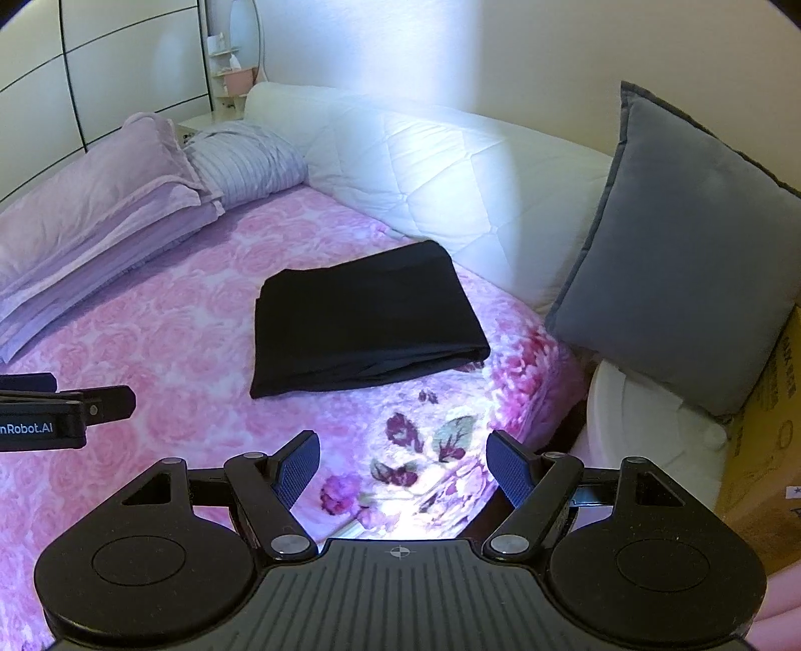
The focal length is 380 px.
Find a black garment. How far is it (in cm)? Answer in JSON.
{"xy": [393, 315], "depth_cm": 59.7}
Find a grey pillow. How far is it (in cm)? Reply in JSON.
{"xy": [682, 286], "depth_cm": 41.8}
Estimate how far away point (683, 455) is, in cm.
43.0
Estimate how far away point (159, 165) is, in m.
0.681
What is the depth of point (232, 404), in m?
0.520
